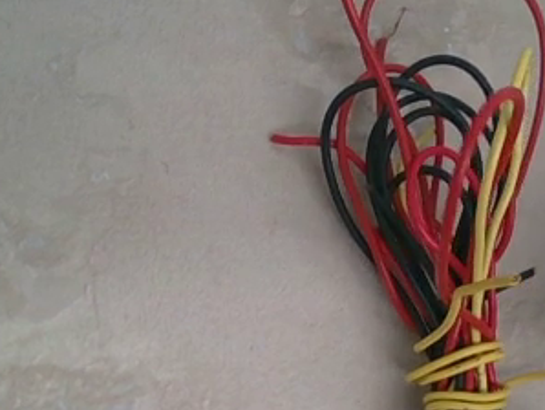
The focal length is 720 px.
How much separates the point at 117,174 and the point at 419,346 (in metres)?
0.12

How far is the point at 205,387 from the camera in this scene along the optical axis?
22.6 cm

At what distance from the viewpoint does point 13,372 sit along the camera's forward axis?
204mm

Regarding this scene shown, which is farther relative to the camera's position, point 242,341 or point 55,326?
point 242,341

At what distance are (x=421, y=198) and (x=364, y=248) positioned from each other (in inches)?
1.10

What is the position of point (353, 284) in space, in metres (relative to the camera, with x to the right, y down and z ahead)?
(0.030, 0.029, 0.255)

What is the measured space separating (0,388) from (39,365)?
1.2 cm

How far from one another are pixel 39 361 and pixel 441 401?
0.13 meters

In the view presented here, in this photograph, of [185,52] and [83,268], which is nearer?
[83,268]

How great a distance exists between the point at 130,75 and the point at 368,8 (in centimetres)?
9.0

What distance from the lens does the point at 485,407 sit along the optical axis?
23.4 centimetres

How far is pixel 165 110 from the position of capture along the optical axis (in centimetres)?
23.7

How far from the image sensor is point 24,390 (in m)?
0.20

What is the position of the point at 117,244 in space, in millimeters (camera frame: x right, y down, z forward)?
(-47, 12, 223)

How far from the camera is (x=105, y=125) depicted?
0.749 feet

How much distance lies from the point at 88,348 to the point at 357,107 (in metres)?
0.13

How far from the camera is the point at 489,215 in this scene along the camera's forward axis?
0.24m

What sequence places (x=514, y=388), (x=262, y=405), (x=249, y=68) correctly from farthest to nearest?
(x=514, y=388) → (x=249, y=68) → (x=262, y=405)

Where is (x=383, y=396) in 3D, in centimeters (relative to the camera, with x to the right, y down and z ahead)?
(4.0, 6.9, 25.1)

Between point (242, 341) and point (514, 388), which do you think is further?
point (514, 388)

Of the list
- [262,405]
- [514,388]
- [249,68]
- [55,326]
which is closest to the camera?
[55,326]

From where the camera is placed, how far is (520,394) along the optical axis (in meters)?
0.28

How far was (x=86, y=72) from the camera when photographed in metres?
0.23
